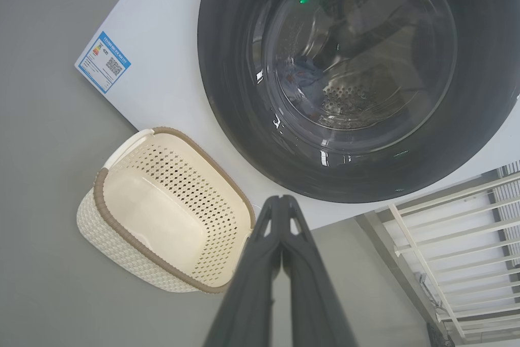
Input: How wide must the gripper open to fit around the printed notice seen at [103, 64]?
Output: Roughly 0.071 m
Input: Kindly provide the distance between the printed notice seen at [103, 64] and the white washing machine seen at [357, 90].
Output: Roughly 0.469 m
